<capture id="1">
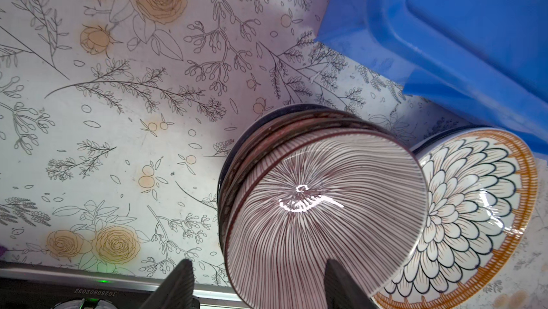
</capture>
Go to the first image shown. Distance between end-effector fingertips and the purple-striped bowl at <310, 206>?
I'd put it at 8.7 centimetres.
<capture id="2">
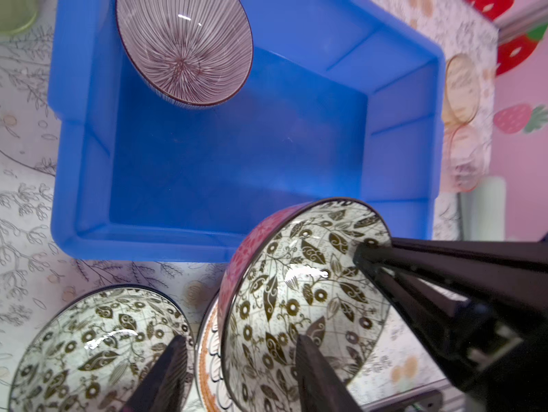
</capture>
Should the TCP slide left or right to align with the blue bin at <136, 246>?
I'm going with left.
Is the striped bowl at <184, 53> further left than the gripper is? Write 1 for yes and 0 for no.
1
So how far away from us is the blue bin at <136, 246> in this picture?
Around 14.9 centimetres.
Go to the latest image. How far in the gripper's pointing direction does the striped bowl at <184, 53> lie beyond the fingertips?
21.5 centimetres forward.
